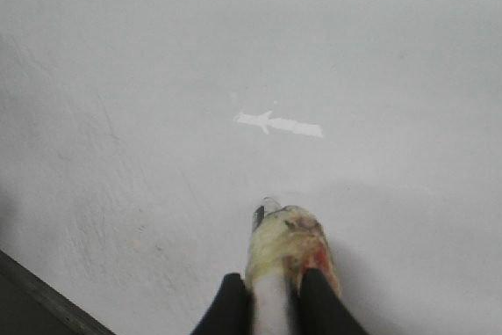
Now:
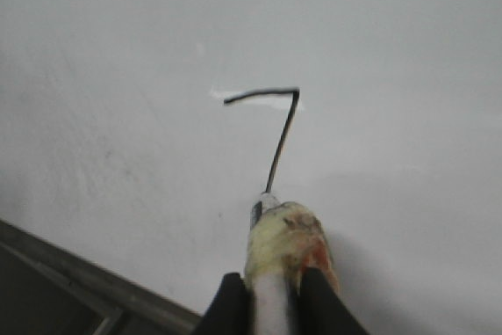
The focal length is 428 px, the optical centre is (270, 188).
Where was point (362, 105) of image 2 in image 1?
[419, 239]
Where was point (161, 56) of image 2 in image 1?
[208, 146]
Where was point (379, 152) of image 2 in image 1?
[433, 290]
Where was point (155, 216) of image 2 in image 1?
[183, 299]
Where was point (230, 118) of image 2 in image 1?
hidden
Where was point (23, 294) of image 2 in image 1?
[28, 311]
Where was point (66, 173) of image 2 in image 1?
[96, 236]
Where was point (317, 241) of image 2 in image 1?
moved
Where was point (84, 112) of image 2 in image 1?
[123, 183]
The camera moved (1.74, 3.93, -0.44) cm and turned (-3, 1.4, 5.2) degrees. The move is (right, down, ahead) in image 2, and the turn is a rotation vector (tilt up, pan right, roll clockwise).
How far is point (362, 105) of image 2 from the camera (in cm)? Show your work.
Same point in image 1: (419, 239)
Lens distortion: small
With the camera's turn undone = (419, 239) rotated by (3, -1.4, -5.2) degrees = (410, 203)
Disparity in y = 203 − 105 = 98 px
Pixels from centre = 203 − 188 = 15 px
Depth = (focal length × move down − pixels from centre × move ahead) ÷ disparity = (428 × 3.93 − 15 × (-0.44)) ÷ 98 = (1682.04 − (-6.6)) ÷ 98 = 1688.64 ÷ 98 = 17.2 cm
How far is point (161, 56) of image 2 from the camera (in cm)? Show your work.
Same point in image 1: (208, 146)
Lens distortion: small
With the camera's turn undone = (208, 146) rotated by (3, -1.4, -5.2) degrees = (192, 129)
Disparity in y = 129 − 56 = 73 px
Pixels from centre = 129 − 188 = -59 px
Depth = (focal length × move down − pixels from centre × move ahead) ÷ disparity = (428 × 3.93 − (-59) × (-0.44)) ÷ 73 = (1682.04 − 25.96) ÷ 73 = 1656.08 ÷ 73 = 22.7 cm
